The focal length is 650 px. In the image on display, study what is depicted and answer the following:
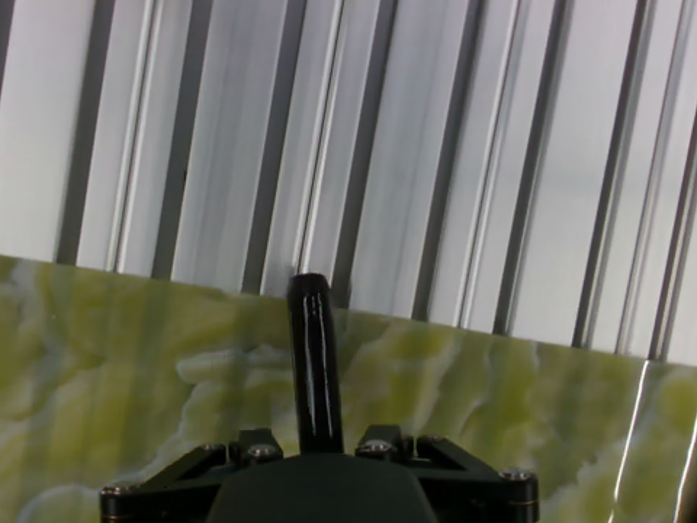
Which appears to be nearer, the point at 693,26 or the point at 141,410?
the point at 141,410

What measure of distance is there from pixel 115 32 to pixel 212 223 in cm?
9.0

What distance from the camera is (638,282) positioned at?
0.324m

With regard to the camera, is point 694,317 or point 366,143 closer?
point 366,143

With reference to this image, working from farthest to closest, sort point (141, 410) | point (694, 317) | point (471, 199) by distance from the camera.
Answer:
1. point (694, 317)
2. point (471, 199)
3. point (141, 410)

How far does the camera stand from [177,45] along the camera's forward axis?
28.4 centimetres

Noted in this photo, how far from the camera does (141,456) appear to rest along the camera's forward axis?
288 millimetres

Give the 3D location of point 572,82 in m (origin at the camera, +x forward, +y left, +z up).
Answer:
(0.314, -0.105, 0.084)

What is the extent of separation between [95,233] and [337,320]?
114 millimetres

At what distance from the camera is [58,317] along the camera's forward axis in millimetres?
280

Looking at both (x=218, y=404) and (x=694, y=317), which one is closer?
(x=218, y=404)

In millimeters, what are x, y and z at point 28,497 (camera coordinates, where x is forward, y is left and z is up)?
(281, 140, -103)

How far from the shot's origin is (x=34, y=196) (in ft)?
0.909

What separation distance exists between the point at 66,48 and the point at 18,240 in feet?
0.276

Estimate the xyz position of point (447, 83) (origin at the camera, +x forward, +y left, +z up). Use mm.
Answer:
(304, -45, 81)

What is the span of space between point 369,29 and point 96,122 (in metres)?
0.127

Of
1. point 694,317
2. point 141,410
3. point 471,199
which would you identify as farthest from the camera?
point 694,317

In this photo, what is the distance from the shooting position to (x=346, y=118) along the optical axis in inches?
11.71

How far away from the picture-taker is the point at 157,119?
0.932 ft

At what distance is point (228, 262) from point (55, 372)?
8.8 cm

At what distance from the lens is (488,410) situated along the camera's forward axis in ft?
1.031

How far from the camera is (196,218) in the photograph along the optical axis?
28.9 centimetres

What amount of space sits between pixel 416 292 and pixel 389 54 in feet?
0.358
